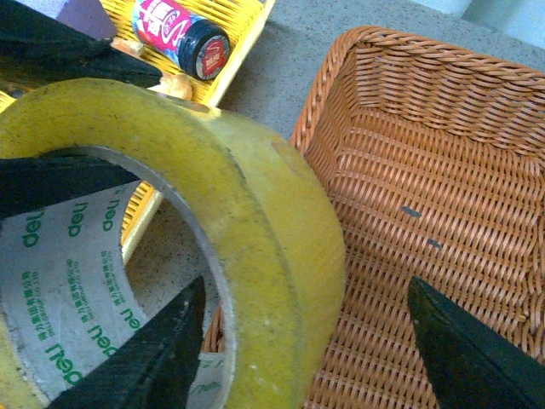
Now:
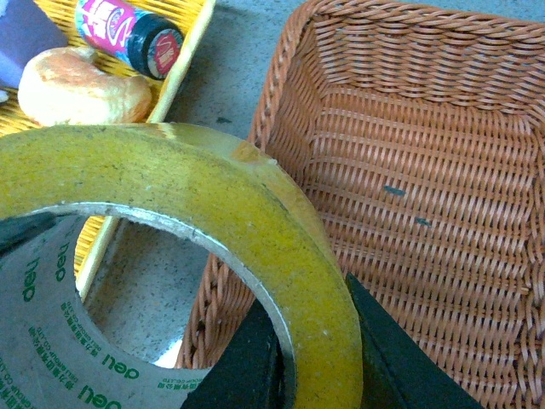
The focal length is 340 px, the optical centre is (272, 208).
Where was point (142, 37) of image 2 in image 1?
[195, 39]
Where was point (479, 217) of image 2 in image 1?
[487, 246]
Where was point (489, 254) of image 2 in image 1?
[492, 280]
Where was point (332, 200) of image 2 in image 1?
[353, 214]
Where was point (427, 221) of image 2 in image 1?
[439, 244]
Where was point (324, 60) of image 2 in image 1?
[359, 84]
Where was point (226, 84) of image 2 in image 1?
[262, 93]
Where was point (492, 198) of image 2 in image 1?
[500, 229]
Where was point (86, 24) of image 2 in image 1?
[141, 20]
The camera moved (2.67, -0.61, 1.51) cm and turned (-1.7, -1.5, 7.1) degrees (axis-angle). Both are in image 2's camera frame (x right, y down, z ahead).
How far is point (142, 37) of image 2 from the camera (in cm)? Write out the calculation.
Same point in image 1: (195, 39)
Lens distortion: small
Corrected for the turn = (195, 39) rotated by (1.7, 1.5, -7.1) degrees = (182, 38)
Disparity in x = 182 - 142 = 40 px
Pixels from centre = 182 - 272 = -90 px
Depth = (focal length * move right - pixels from centre * move ahead) / disparity = (340 * 2.67 - (-90) * 1.51) / 40 = (907.8 - (-135.9)) / 40 = 1043.7 / 40 = 26.1 cm
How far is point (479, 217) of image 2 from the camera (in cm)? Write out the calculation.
Same point in image 1: (487, 246)
Lens distortion: small
Corrected for the turn = (487, 246) rotated by (1.7, 1.5, -7.1) degrees = (502, 209)
Disparity in x = 502 - 479 = 23 px
Pixels from centre = 502 - 272 = 230 px
Depth = (focal length * move right - pixels from centre * move ahead) / disparity = (340 * 2.67 - 230 * 1.51) / 23 = (907.8 - 347.3) / 23 = 560.5 / 23 = 24.4 cm
